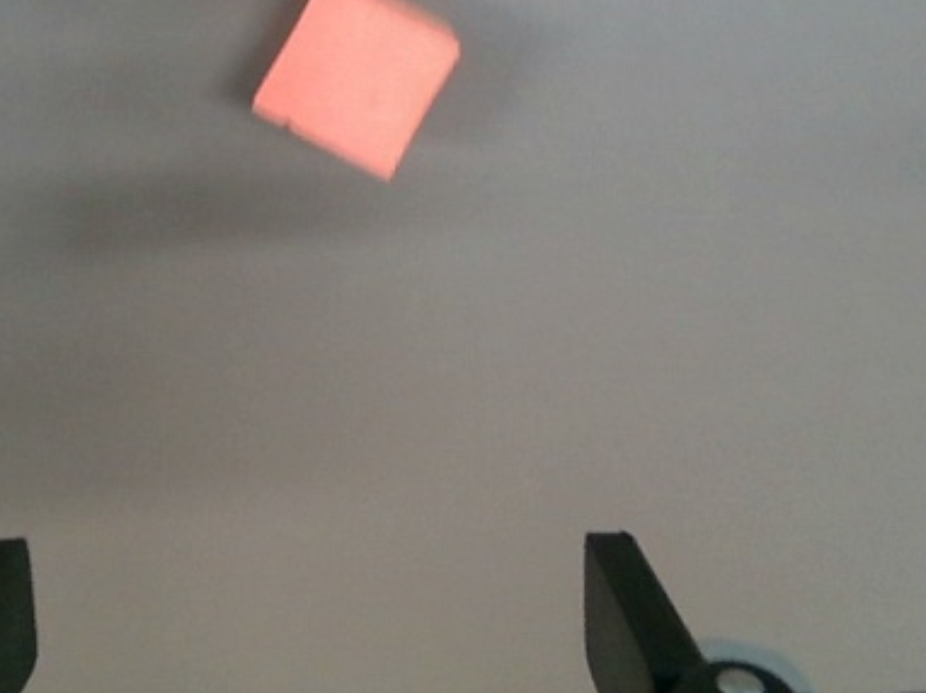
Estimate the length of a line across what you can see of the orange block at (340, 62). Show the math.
Real span ≈ 6.1 cm
Edge pixels: (291, 35), (427, 110)
Span in the image = √((427 − 291)² + (110 − 35)²) = 155 px
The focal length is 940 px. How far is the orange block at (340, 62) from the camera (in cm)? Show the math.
Distance from the camera = focal length × real span ÷ span in the image = 940 × 6.1 ÷ 155 = 37.0 cm
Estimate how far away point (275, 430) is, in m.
0.48
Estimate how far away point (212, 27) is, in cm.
41.9
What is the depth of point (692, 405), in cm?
47.7
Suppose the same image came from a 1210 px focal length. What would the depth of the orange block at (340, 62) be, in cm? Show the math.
Distance from the camera = focal length × real span ÷ span in the image = 1210 × 6.1 ÷ 155 = 47.6 cm
